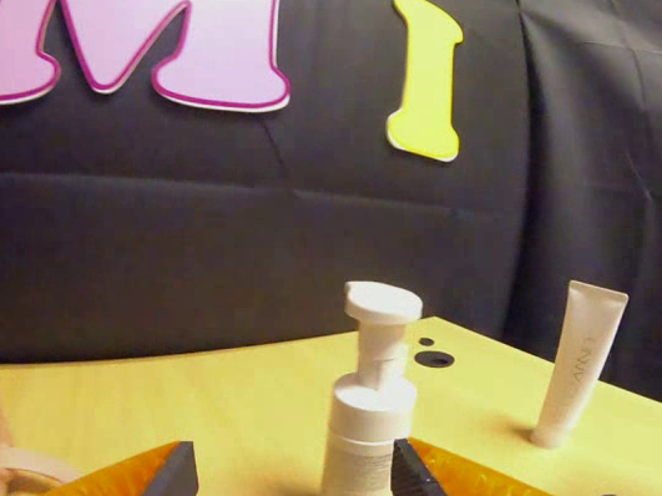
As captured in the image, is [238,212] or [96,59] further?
[238,212]

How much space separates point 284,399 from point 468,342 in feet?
1.064

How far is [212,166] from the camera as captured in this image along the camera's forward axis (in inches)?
16.28

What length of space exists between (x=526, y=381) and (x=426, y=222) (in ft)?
0.996

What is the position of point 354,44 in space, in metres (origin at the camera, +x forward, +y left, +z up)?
(0.461, -0.035, 0.299)

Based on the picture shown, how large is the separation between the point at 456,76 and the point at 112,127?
1.660 ft

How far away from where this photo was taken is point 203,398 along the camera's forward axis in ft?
1.273

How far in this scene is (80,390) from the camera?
0.354 meters

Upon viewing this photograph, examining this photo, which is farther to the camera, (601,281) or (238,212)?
(601,281)

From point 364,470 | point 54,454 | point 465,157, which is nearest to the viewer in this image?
point 364,470

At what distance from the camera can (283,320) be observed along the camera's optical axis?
0.524 meters

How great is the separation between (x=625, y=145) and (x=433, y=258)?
0.521 metres

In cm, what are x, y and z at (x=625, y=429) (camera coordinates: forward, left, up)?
(34.0, -36.4, -23.9)

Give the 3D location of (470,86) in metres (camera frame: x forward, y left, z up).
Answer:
(0.591, -0.233, 0.303)

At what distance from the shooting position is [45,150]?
0.308 metres

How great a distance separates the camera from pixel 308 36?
1.401ft

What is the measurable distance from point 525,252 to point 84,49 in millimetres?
842

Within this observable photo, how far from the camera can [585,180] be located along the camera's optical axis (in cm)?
69.9

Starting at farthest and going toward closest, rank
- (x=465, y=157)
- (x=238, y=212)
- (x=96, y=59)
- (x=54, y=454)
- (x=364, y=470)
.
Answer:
(x=465, y=157) > (x=238, y=212) > (x=96, y=59) > (x=54, y=454) > (x=364, y=470)

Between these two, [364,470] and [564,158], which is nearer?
[364,470]

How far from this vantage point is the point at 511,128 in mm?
669

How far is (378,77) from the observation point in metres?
0.494

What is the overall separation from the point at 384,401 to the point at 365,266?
389 mm
